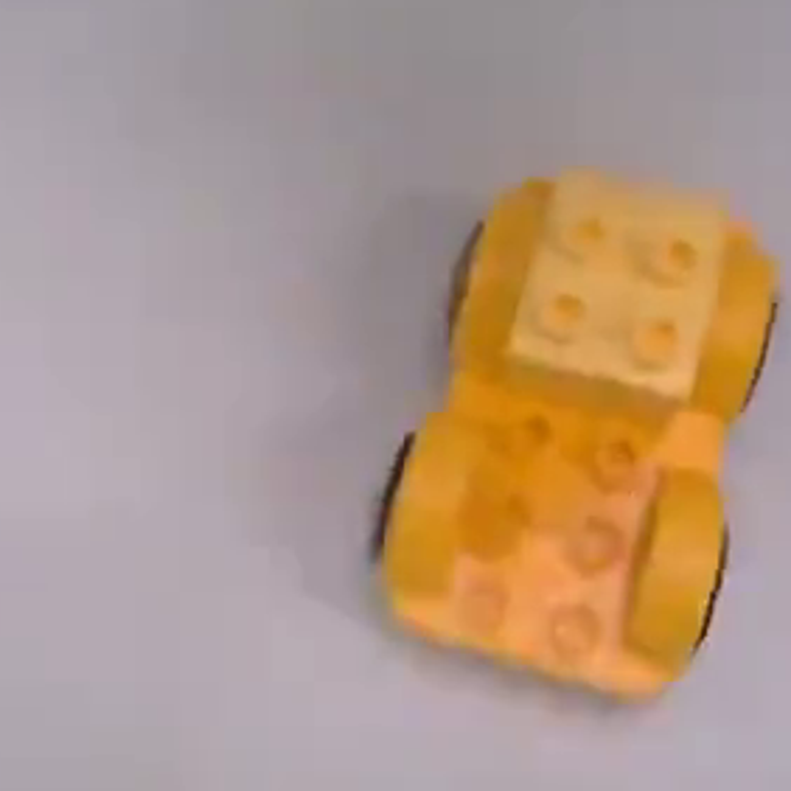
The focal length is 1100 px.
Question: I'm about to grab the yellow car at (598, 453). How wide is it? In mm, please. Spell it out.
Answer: Fifty-one millimetres

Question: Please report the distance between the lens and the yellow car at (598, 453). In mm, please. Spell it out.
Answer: One hundred ninety-six millimetres

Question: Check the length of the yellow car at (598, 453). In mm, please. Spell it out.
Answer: Eighty-eight millimetres

